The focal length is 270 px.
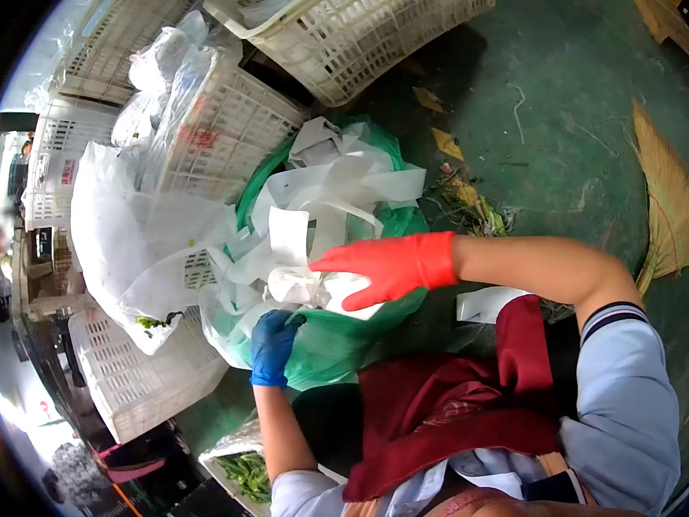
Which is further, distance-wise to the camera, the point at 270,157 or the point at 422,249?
the point at 270,157

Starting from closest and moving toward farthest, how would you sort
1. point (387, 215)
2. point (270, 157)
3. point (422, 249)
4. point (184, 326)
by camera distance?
point (422, 249) < point (387, 215) < point (270, 157) < point (184, 326)

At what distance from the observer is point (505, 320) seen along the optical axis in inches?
14.25

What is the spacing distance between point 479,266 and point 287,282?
0.294 metres

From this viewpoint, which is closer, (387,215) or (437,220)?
(387,215)

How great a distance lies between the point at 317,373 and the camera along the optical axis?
1.521ft

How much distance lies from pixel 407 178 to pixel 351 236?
0.168m

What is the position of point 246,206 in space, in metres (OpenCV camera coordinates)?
(-0.216, -0.111, 0.541)

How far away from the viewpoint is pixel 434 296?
60.2cm

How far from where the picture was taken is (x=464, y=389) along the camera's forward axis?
0.404 meters

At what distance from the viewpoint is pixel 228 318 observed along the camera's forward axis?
1.879 ft

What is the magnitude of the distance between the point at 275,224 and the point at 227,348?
0.986ft

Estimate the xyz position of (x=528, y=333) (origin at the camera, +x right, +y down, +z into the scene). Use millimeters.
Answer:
(259, 108, 298)

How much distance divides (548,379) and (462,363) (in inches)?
9.26

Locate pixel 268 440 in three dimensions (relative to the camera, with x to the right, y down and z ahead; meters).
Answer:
(-0.123, 0.274, 0.321)

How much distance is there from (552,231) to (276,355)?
653 millimetres

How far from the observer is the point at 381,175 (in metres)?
0.483

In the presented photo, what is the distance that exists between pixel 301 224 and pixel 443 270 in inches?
9.28

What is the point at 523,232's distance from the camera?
515 mm

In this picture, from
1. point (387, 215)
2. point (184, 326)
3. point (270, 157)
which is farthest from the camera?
point (184, 326)

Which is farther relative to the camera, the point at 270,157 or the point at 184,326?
the point at 184,326

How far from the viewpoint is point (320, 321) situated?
0.445 metres

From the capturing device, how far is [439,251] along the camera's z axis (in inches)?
9.10
